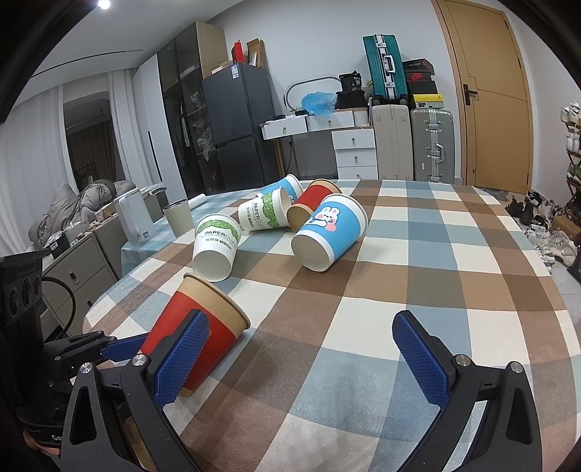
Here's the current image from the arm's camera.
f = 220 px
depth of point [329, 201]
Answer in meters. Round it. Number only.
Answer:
0.29
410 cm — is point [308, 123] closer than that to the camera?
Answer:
yes
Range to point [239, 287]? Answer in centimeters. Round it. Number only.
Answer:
28
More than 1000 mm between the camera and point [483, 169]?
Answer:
yes
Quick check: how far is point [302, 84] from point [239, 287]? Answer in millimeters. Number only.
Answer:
2462
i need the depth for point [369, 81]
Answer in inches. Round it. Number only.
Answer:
61
